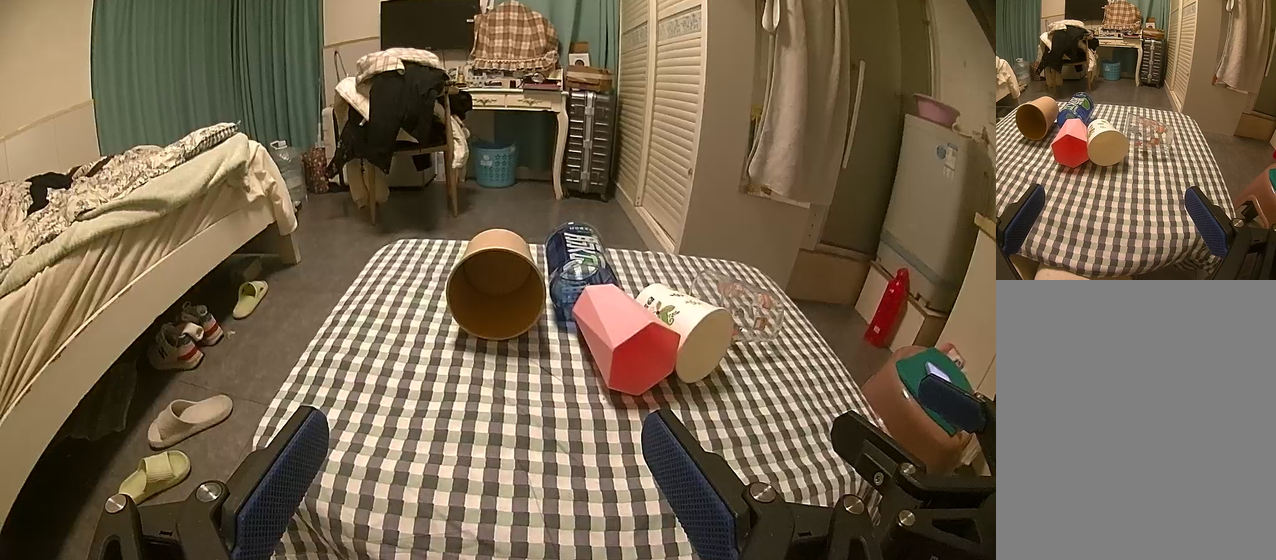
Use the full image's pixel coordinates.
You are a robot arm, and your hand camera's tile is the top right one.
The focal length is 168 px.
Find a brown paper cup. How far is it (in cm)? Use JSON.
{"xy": [1037, 121], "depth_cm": 40.5}
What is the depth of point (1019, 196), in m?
0.227
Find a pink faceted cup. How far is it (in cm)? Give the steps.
Location: (1070, 144)
Endpoints: (1050, 144), (1087, 142)
Span in the image = √((1087 − 1050)² + (144 − 142)²) = 37 px
Actual span ≈ 6.3 cm
Distance = focal length × actual span ÷ span in the image = 168 × 6.3 ÷ 37 = 28.6 cm
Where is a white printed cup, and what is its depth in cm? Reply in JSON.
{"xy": [1106, 142], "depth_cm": 28.3}
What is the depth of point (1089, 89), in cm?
207.3
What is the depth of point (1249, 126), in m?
1.284
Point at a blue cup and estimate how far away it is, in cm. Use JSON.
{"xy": [1076, 108], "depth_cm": 35.4}
